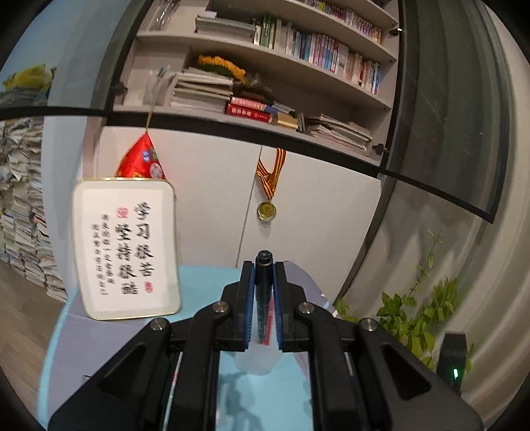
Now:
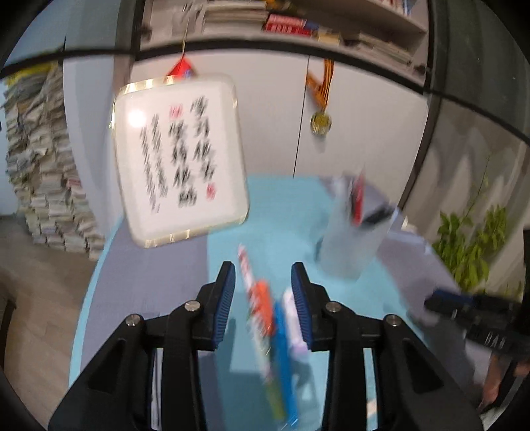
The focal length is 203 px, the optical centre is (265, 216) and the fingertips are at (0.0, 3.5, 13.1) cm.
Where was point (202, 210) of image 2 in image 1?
[142, 300]
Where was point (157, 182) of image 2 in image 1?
[105, 270]
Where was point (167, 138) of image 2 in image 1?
[115, 234]
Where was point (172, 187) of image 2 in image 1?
[117, 277]
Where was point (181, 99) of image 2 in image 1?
[128, 201]
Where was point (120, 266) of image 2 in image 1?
[76, 332]
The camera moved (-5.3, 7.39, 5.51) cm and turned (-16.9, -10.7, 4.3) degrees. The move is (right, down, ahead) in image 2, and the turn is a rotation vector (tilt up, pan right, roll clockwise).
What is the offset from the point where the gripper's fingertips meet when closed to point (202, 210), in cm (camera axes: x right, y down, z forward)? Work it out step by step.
In image 1: (142, 300)
Lens distortion: too large to triangulate
Depth ≈ 29.4 cm
Right of the camera ≈ -9.4 cm
Down from the camera ≈ -0.9 cm
From the fingertips = (right, down, depth) − fingertips = (-9.4, -0.9, 29.4) − (0.0, 3.5, 13.1) = (-9.4, -4.4, 16.3) cm
Is that point where the fingertips would close? no
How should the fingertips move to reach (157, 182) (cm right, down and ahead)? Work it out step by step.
In image 1: (105, 270)
Lens distortion: too large to triangulate
Depth ≈ 25.8 cm
Right of the camera ≈ -15.5 cm
Down from the camera ≈ -4.8 cm
From the fingertips = (right, down, depth) − fingertips = (-15.5, -4.8, 25.8) − (0.0, 3.5, 13.1) = (-15.5, -8.3, 12.7) cm
Is that point where the fingertips would close? no
